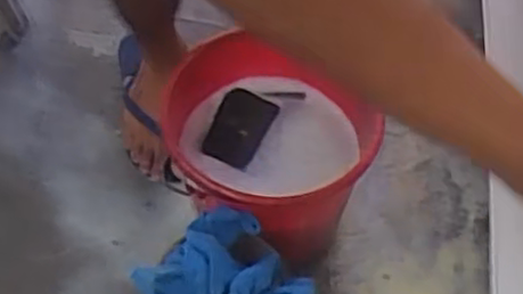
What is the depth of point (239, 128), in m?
1.07
